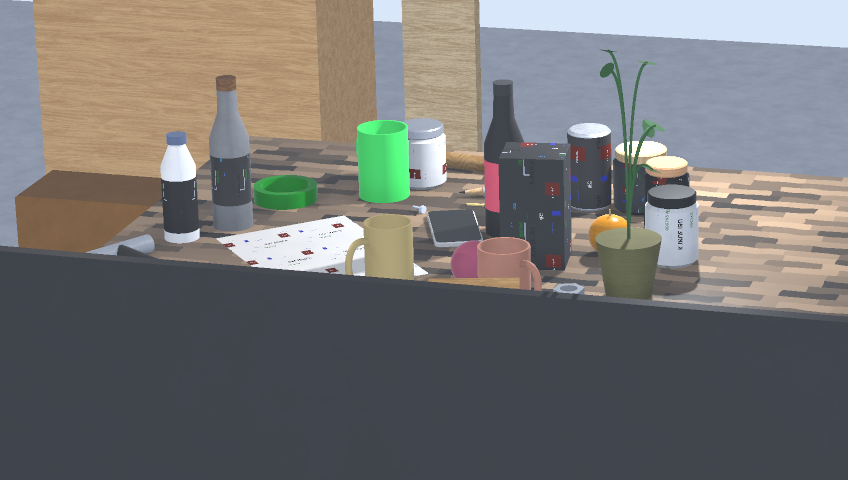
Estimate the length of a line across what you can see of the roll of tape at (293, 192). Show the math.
Real size ≈ 9.6 cm
Endpoints: (254, 192), (317, 192)
Size in pixels = 317 - 254 = 63 px
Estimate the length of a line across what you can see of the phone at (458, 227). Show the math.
Real size ≈ 7.0 cm
Endpoints: (431, 230), (478, 225)
Size in pixels = sqrt((478 - 431)^2 + (230 - 225)^2) = 47 px
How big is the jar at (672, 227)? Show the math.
Real size ≈ 11.8 cm
Endpoints: (672, 185), (672, 267)
Size in pixels = 267 - 185 = 82 px
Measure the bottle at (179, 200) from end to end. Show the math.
Real size ≈ 16.7 cm
Endpoints: (176, 131), (182, 242)
Size in pixels = sqrt((182 - 176)^2 + (242 - 131)^2) = 111 px
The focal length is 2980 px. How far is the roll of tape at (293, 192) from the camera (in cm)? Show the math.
Distance from the camera = focal length * real size / size in pixels = 2980 * 9.6 / 63 = 454.1 cm
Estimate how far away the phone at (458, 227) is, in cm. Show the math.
Distance from the camera = focal length * real size / size in pixels = 2980 * 7.0 / 47 = 443.8 cm
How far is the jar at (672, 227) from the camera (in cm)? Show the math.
Distance from the camera = focal length * real size / size in pixels = 2980 * 11.8 / 82 = 428.8 cm
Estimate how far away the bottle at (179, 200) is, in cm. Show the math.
Distance from the camera = focal length * real size / size in pixels = 2980 * 16.7 / 111 = 448.3 cm
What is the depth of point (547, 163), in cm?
420.5
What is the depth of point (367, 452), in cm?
388.4
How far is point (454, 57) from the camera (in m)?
7.455
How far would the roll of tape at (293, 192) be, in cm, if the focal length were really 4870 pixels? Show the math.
Distance from the camera = focal length * real size / size in pixels = 4870 * 9.6 / 63 = 742.1 cm
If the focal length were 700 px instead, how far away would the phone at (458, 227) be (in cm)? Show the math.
Distance from the camera = focal length * real size / size in pixels = 700 * 7.0 / 47 = 104.3 cm
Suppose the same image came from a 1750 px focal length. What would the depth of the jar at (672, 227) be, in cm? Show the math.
Distance from the camera = focal length * real size / size in pixels = 1750 * 11.8 / 82 = 251.8 cm
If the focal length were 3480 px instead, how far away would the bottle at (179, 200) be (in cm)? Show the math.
Distance from the camera = focal length * real size / size in pixels = 3480 * 16.7 / 111 = 523.6 cm
